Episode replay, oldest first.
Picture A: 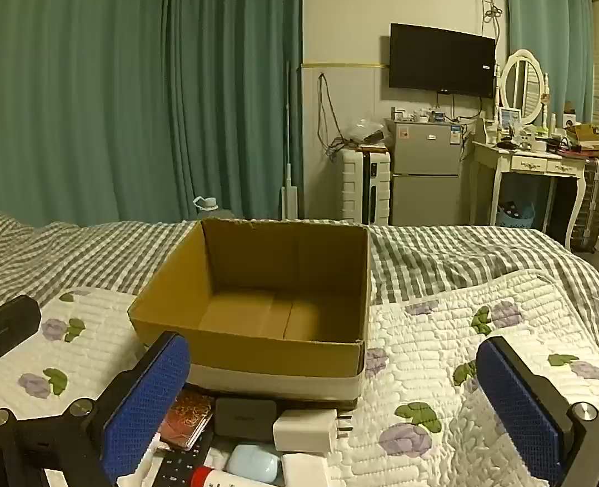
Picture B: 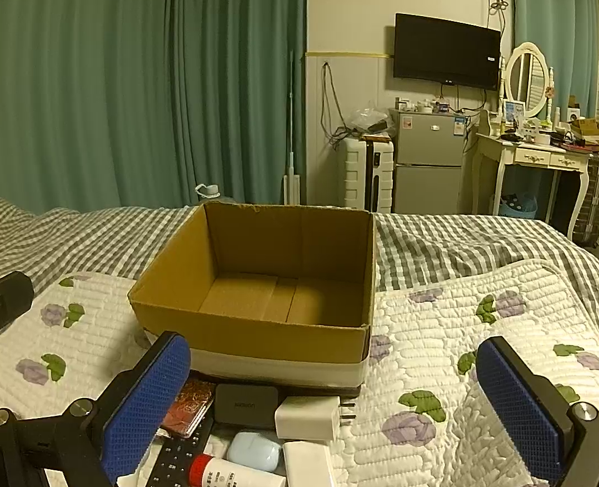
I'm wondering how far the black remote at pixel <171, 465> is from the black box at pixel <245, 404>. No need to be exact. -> roughly 4 in
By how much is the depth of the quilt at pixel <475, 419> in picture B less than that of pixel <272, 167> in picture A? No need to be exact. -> 80 in
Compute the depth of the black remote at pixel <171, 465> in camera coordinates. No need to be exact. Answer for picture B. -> roughly 9 in
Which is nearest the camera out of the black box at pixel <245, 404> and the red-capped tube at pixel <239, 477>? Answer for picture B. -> the red-capped tube
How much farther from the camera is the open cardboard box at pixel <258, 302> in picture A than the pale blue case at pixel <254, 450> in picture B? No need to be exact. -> 8 in
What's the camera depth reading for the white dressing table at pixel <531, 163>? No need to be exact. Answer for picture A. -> roughly 64 in
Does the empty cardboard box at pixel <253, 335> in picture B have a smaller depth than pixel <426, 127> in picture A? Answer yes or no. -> yes
